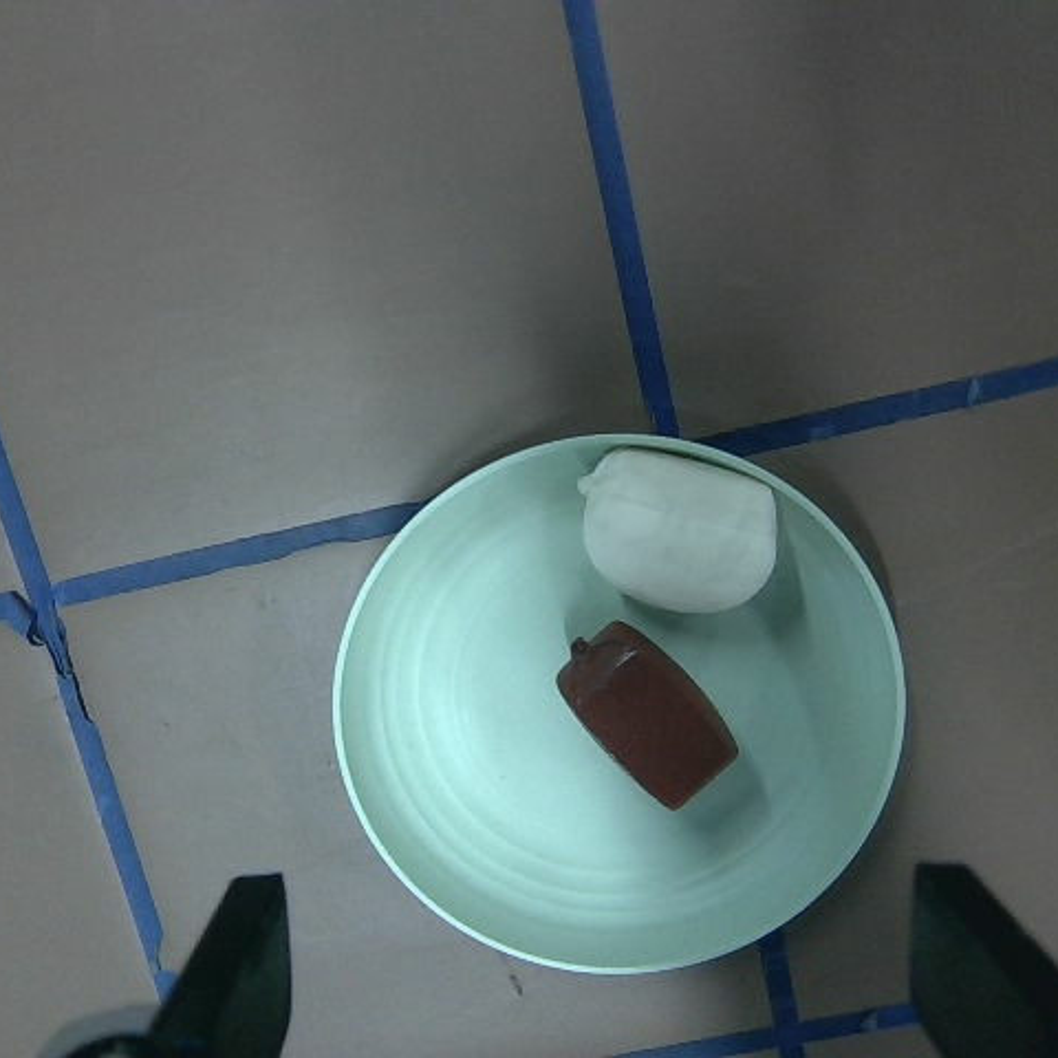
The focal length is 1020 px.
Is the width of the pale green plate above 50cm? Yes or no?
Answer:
No.
